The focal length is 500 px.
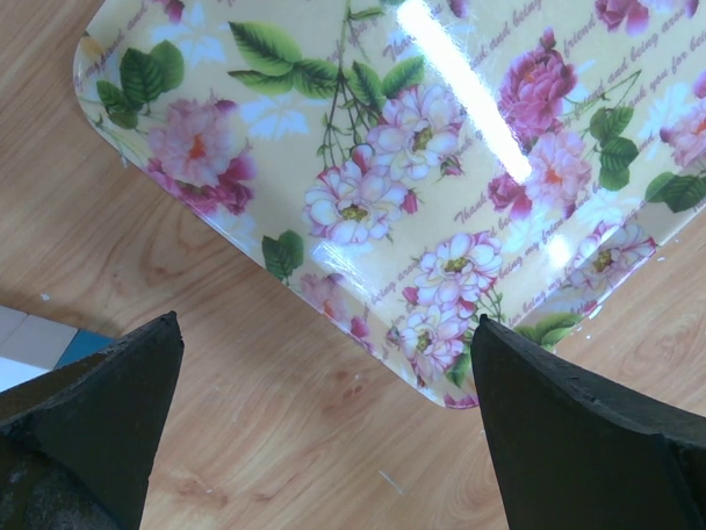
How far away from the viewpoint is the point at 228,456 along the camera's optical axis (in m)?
0.234

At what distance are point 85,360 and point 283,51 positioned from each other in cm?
12.3

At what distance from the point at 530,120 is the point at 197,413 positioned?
0.187 metres

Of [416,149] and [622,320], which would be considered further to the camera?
[622,320]

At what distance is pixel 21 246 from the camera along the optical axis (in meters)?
0.182

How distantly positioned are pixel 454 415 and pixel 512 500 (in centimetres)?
13.8

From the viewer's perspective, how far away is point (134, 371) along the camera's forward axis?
0.357ft

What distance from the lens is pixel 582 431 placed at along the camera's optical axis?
0.086 m

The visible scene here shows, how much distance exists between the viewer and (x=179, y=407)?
21.9 cm

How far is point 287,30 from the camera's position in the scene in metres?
0.171

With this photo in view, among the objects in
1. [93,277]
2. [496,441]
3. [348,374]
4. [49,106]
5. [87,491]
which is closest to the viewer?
[87,491]

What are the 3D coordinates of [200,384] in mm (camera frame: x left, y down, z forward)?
(67, 52, 217)

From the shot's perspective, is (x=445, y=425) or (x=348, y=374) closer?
(x=348, y=374)

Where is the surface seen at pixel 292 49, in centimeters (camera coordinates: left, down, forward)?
(2.1, -7.5, 17.4)

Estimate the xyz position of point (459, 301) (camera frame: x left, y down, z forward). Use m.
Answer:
(-0.047, 0.016, 0.224)

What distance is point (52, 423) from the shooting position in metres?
0.077

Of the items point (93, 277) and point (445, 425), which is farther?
point (445, 425)

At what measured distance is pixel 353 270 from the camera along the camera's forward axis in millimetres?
209

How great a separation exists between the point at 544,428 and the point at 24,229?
0.604 ft

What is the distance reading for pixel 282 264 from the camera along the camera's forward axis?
0.626 ft

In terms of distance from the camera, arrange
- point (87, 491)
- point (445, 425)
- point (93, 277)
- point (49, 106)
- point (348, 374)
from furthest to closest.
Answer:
point (445, 425) > point (348, 374) > point (93, 277) > point (49, 106) > point (87, 491)

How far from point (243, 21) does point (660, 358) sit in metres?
0.253

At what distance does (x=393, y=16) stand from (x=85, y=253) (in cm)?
14.3
